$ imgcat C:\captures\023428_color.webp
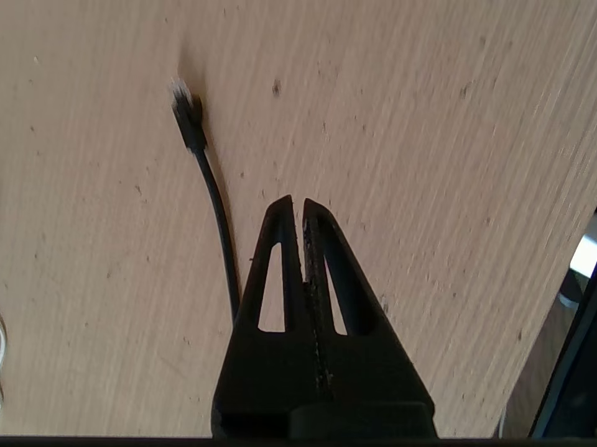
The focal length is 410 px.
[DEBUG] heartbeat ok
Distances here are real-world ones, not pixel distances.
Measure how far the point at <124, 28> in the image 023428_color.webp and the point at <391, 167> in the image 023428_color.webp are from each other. 192 mm
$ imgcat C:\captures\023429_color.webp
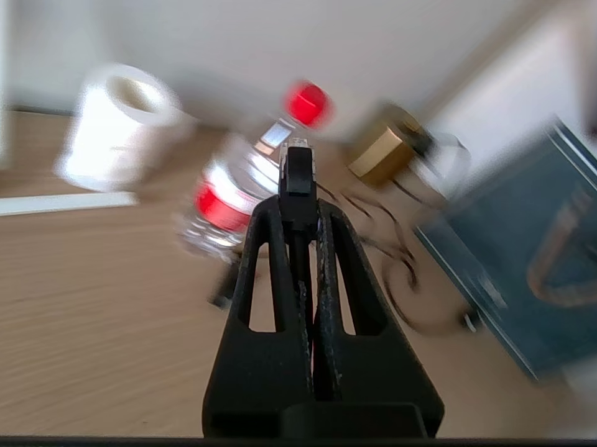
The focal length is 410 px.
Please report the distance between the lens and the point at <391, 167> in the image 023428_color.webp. 212 mm
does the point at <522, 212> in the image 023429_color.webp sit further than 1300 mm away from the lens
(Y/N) N
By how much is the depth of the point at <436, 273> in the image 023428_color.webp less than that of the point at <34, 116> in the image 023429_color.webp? 193 mm
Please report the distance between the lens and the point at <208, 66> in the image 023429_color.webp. 473 mm
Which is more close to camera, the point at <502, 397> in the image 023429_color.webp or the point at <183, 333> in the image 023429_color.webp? the point at <183, 333> in the image 023429_color.webp
